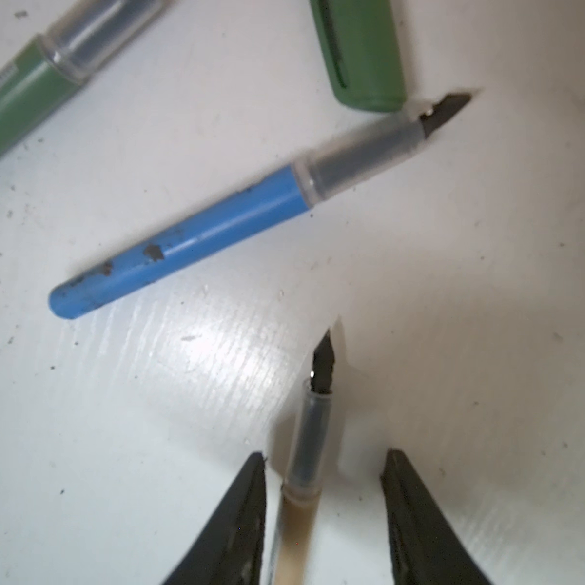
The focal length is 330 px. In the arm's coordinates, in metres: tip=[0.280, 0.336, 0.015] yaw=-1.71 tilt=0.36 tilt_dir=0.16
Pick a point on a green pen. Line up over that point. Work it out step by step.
Green pen: pixel (59, 59)
Where the gripper would land: (323, 463)
Gap right in the image ≈ -0.065 m
Gap up in the image ≈ 0.103 m
Image right, in the arm's axes = (cos(yaw), sin(yaw)) = (cos(-1.71), sin(-1.71)) = (-0.139, -0.990)
Image up, in the arm's axes = (-sin(yaw), cos(yaw)) = (0.990, -0.139)
Move = gap right × image right + gap up × image up = -0.065 × (-0.139, -0.990) + 0.103 × (0.990, -0.139) = (0.111, 0.050) m
New position = tip + move = (0.280, 0.336) + (0.111, 0.050) = (0.391, 0.386) m
Length of the move = √(0.111² + 0.050²) = 0.122 m
Already lined up (within 0.02 m)? 0.122 ≥ 0.02, so no
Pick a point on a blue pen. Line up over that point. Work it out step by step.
Blue pen: pixel (368, 151)
Where the gripper would land: (323, 463)
Gap right in the image ≈ 0.011 m
Gap up in the image ≈ 0.081 m
Image right, in the arm's axes = (cos(yaw), sin(yaw)) = (cos(-1.71), sin(-1.71)) = (-0.139, -0.990)
Image up, in the arm's axes = (-sin(yaw), cos(yaw)) = (0.990, -0.139)
Move = gap right × image right + gap up × image up = 0.011 × (-0.139, -0.990) + 0.081 × (0.990, -0.139) = (0.079, -0.022) m
New position = tip + move = (0.280, 0.336) + (0.079, -0.022) = (0.359, 0.314) m
Length of the move = √(0.079² + (-0.022)²) = 0.082 m
Already lined up (within 0.02 m)? 0.082 ≥ 0.02, so no
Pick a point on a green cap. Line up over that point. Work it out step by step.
Green cap: pixel (355, 25)
Where the gripper would land: (323, 463)
Gap right in the image ≈ 0.007 m
Gap up in the image ≈ 0.106 m
Image right, in the arm's axes = (cos(yaw), sin(yaw)) = (cos(-1.71), sin(-1.71)) = (-0.139, -0.990)
Image up, in the arm's axes = (-sin(yaw), cos(yaw)) = (0.990, -0.139)
Move = gap right × image right + gap up × image up = 0.007 × (-0.139, -0.990) + 0.106 × (0.990, -0.139) = (0.104, -0.022) m
New position = tip + move = (0.280, 0.336) + (0.104, -0.022) = (0.384, 0.314) m
Length of the move = √(0.104² + (-0.022)²) = 0.106 m
Already lined up (within 0.02 m)? 0.106 ≥ 0.02, so no
